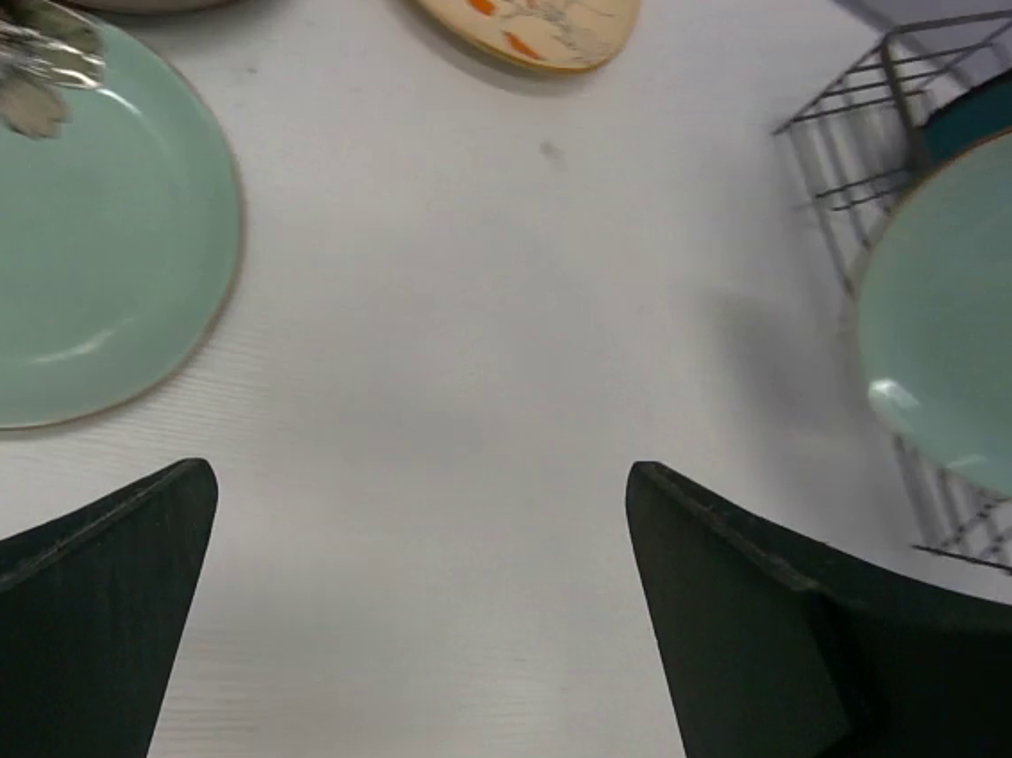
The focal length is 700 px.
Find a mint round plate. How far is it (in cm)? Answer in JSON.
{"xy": [63, 240], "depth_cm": 31.8}
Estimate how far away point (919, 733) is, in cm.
6.0
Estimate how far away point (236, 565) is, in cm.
33.5
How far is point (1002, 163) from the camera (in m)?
0.317
